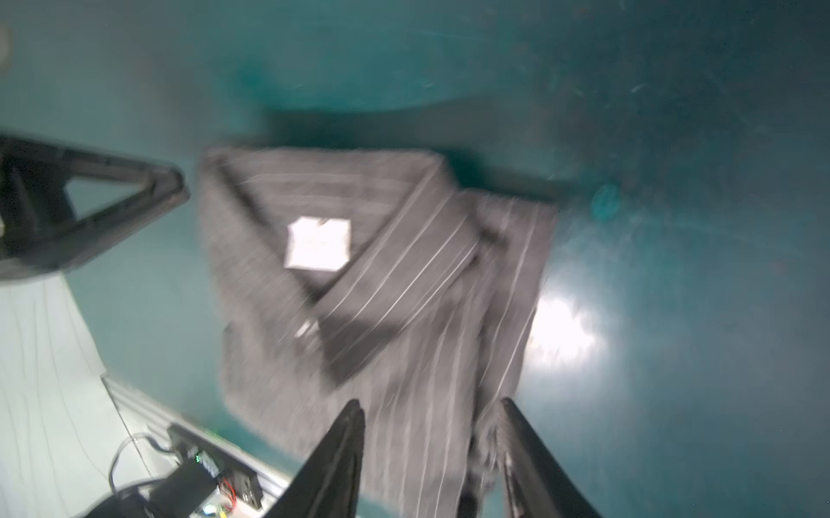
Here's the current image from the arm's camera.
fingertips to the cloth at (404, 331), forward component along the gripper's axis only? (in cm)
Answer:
Roughly 6.1 centimetres.
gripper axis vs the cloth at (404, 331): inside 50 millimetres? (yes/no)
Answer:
yes
